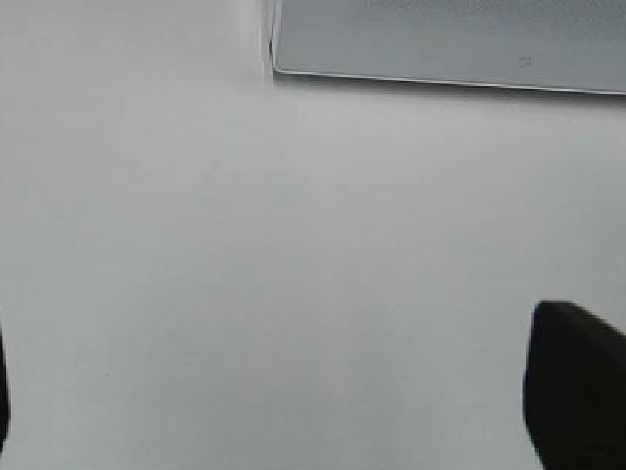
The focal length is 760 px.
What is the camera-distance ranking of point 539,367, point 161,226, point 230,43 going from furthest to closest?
1. point 230,43
2. point 161,226
3. point 539,367

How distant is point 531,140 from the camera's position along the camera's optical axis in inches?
19.24

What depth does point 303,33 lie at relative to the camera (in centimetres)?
45.2

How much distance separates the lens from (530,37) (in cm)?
46.4

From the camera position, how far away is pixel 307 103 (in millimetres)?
487

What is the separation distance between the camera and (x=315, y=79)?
0.502 meters

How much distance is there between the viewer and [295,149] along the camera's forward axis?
46.5 cm

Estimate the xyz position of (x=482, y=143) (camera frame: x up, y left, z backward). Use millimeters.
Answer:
(58, -107, -483)

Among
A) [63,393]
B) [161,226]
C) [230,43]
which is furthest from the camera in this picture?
[230,43]

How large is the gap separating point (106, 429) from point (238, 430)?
0.060 m

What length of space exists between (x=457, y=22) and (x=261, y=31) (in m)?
0.147

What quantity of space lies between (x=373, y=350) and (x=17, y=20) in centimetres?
33.6

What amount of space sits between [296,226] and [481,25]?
0.546 feet

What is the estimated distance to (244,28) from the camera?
52.9 centimetres

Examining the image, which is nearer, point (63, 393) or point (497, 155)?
point (63, 393)

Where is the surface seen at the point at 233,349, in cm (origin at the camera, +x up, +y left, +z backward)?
(-5.6, 3.9, -38.1)

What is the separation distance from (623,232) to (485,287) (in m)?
0.097

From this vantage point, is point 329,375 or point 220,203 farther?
point 220,203

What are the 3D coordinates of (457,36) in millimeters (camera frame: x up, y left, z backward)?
(122, -89, -462)

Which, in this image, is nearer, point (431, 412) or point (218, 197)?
point (431, 412)

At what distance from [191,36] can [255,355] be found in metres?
0.248

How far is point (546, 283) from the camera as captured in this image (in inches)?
16.73

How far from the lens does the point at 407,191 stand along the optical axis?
453mm
